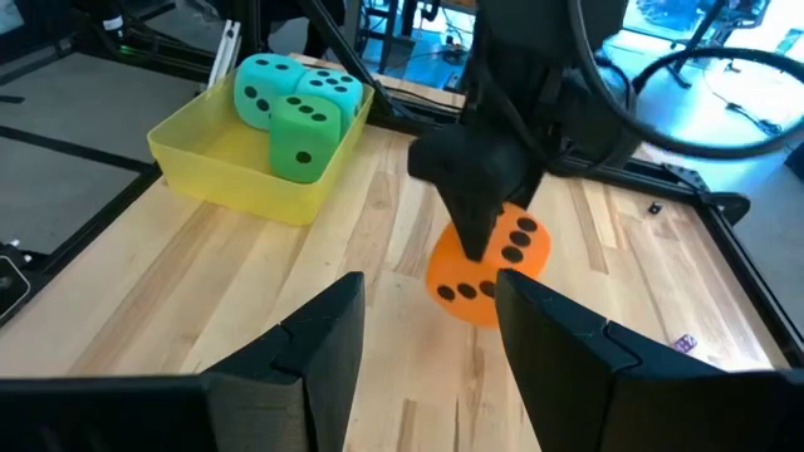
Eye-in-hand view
<question>Would the gripper still be short of the green die at <305, 121> after advancing 20 cm in the direction it points? (Y/N)</question>
<answer>Y</answer>
<question>How far must the end effector travel sideways and vertically to aim directly at the green die at <305, 121>, in cm?</question>
<answer>Left 11.4 cm, then up 0.5 cm</answer>
<question>How far from the camera would you say the yellow bin at <210, 180> is, in cm?</question>
<answer>42.6 cm</answer>
<question>How far must the arm move sideways so the gripper is aligned with the orange-red die at <461, 278>, in cm?</question>
<answer>Right 3.7 cm</answer>
